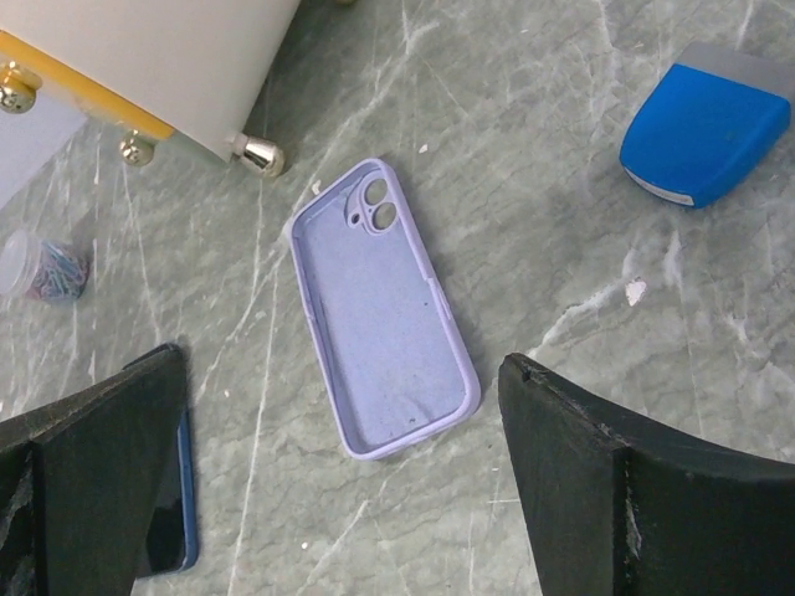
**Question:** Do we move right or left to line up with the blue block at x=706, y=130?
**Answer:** Right

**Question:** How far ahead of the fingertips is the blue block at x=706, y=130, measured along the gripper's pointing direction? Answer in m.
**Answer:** 0.087 m

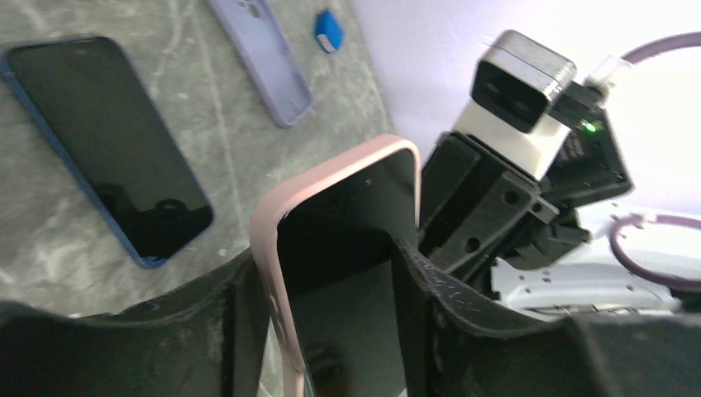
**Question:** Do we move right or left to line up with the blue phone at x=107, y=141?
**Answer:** Left

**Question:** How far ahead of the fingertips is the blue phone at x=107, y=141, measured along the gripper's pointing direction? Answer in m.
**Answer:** 0.089 m

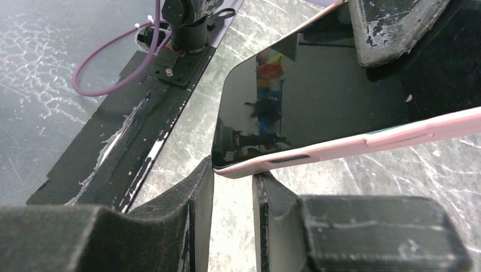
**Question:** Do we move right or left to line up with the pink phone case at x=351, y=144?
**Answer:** Right

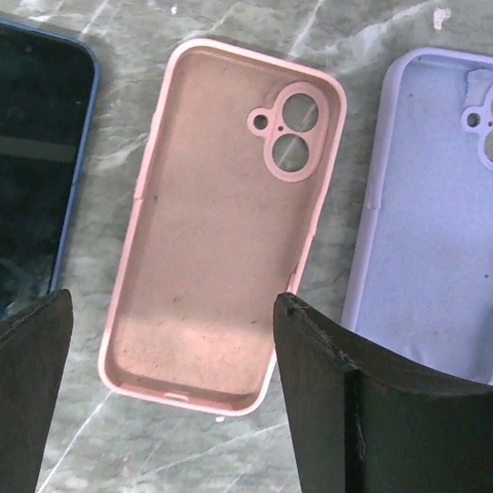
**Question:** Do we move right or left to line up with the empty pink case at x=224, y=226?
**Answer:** Right

